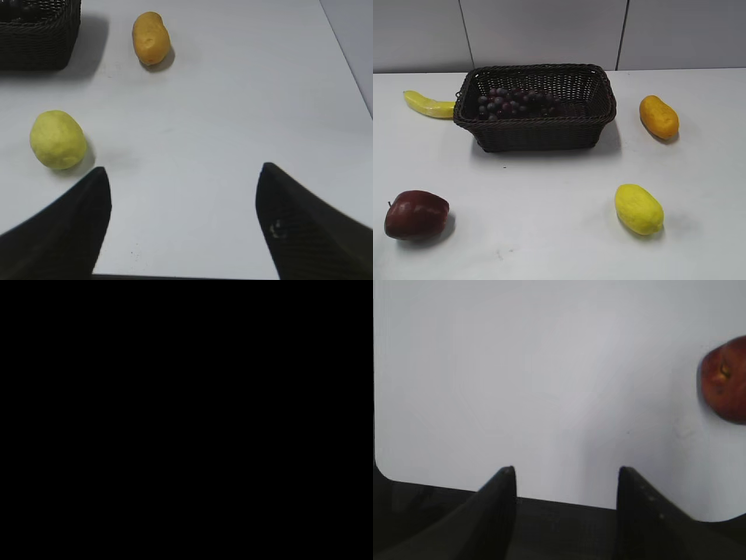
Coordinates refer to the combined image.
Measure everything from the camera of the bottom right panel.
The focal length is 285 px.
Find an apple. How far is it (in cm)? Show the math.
Location: (725, 379)
Edges: (723, 344), (723, 418)
Size in the image = 418 − 344 = 74 px
Physical size ≈ 6.0 cm
Distance from the camera = focal length × physical size ÷ size in the image = 285 × 6.0 ÷ 74 = 23.1 cm
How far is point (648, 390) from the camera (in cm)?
29.1
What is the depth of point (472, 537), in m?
0.07
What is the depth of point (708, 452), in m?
0.28
